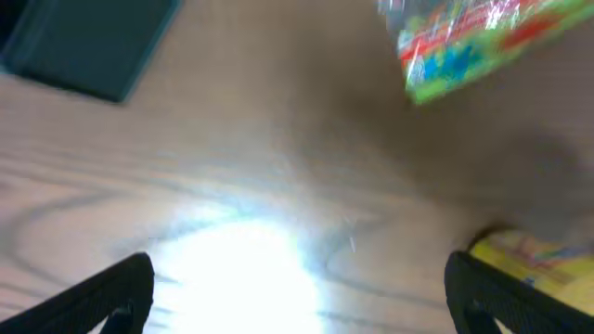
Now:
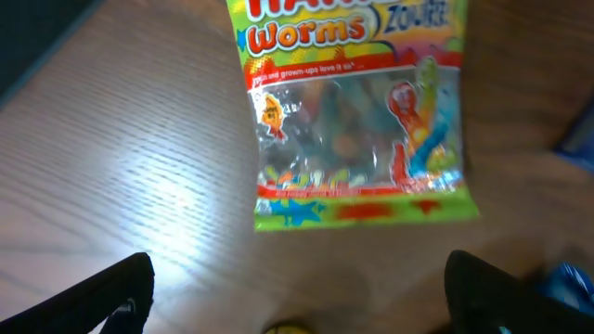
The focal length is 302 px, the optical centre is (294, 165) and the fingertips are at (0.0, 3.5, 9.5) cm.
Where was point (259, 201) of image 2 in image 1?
[410, 70]
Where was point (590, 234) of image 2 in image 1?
out of view
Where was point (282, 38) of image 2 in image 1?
out of view
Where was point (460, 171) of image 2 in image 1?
out of view
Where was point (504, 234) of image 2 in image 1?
out of view
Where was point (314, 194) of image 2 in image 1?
[468, 29]
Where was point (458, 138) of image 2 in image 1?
out of view
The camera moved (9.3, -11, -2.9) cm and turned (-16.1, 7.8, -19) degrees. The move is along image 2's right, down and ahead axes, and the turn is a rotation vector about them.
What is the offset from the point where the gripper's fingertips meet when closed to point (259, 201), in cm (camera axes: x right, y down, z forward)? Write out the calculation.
Same point in image 1: (410, 70)
Lens distortion: small
With the camera's turn undone = (410, 70) rotated by (16.1, -7.8, 19) degrees = (416, 16)
Shift in y = 16 − 201 = -185 px
Pixels from centre = 16 − 165 = -149 px
Depth = (focal length × move down − pixels from centre × move ahead) / shift = (302 × (-11) − (-149) × (-2.9)) / (-185) = (-3322 − 432.1) / (-185) = -3754.1 / (-185) = 20.3 cm
Right of the camera = (x − centre x) × depth / focal length = (259 − 294) × 20.3 / 302 = -2.4 cm
Down from the camera = (y − centre y) × depth / focal length = (201 − 165) × 20.3 / 302 = 2.4 cm
From the fingertips = (right, down, depth) − fingertips = (-2.4, 2.4, 20.3) − (0.0, 3.5, 9.5) = (-2.4, -1.1, 10.8) cm
Between the fingers? no
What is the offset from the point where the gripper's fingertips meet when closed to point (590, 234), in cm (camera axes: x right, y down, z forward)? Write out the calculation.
Same point in image 1: out of view, so can't triangulate
Depth ≈ 22.0 cm
Right of the camera ≈ 21.8 cm
Down from the camera ≈ 5.1 cm
From the fingertips = (right, down, depth) − fingertips = (21.8, 5.1, 22.0) − (0.0, 3.5, 9.5) = (21.8, 1.6, 12.5) cm
Between the fingers? no
